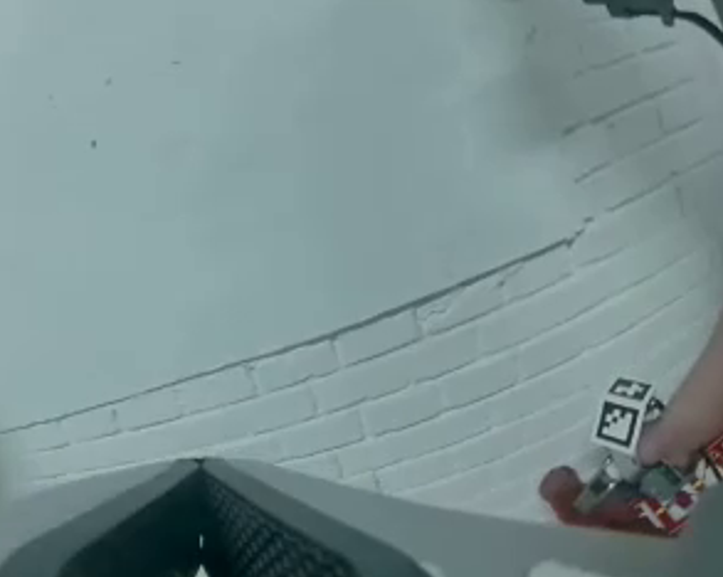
How much distance separates the camera from the surface at column 314, row 11? (Unit: cm) Round it. -> 41
Let me know the depth of the surface at column 87, row 168. (Unit: cm) Round it. -> 40
Estimate depth: the surface at column 30, row 242. (Unit: cm) Round it. -> 41
Estimate the true distance between the surface at column 30, row 242 and the surface at column 314, row 11. (Unit: cm) Round it. -> 53
Would you say the surface at column 33, row 334 sits under 30 cm away from the camera? -> No
